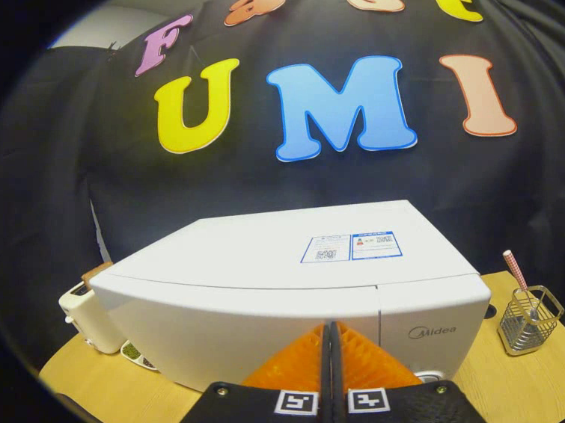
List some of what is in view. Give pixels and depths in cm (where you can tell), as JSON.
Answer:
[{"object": "pink striped straw", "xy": [515, 270], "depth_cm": 23.6}, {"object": "cream-coloured toaster", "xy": [88, 317]}, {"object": "small clear-and-wire holder", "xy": [528, 320]}, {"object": "white box-shaped microwave", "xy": [296, 279], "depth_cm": 16.8}]

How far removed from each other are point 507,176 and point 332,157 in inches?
17.64

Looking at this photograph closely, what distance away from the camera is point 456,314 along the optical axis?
0.10 m

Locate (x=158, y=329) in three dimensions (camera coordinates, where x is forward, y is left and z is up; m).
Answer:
(0.190, 0.128, -0.124)

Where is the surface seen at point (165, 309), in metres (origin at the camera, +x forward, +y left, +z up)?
(0.172, 0.101, -0.088)

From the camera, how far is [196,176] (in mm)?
662

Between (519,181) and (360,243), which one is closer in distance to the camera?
(360,243)

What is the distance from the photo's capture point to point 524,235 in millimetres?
410

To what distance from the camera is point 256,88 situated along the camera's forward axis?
0.57m

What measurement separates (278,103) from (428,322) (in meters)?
0.60

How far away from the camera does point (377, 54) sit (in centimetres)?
45.8

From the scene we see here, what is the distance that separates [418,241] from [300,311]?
0.422 feet

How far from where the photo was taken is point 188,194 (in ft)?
2.23

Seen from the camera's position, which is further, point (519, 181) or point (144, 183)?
point (144, 183)

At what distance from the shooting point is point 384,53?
0.45m

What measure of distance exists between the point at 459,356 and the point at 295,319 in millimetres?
130

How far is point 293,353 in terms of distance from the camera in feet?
0.33

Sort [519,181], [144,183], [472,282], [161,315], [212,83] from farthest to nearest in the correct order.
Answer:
[144,183] → [212,83] → [519,181] → [161,315] → [472,282]
